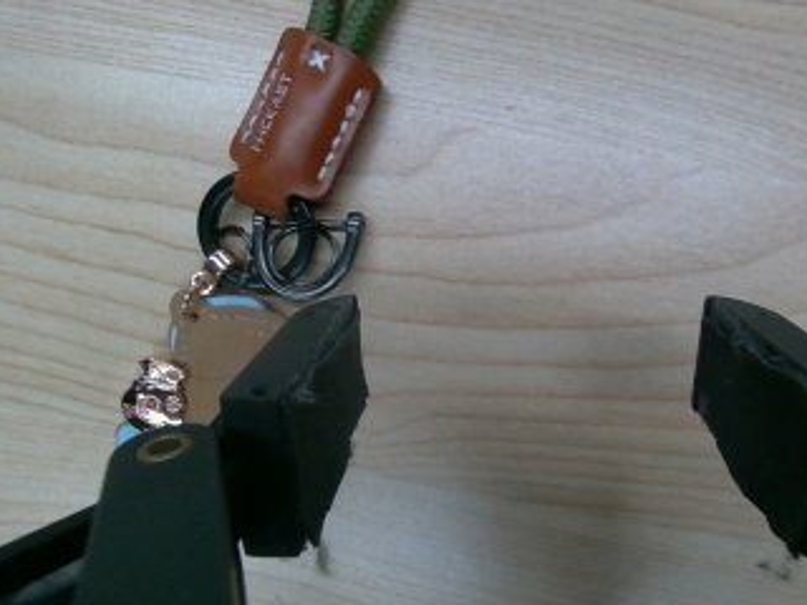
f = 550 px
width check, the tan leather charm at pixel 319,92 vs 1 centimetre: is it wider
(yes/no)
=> Yes.
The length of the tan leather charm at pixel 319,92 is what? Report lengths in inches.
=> 1.5 inches.
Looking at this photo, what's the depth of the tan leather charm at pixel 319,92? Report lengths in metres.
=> 0.117 metres.
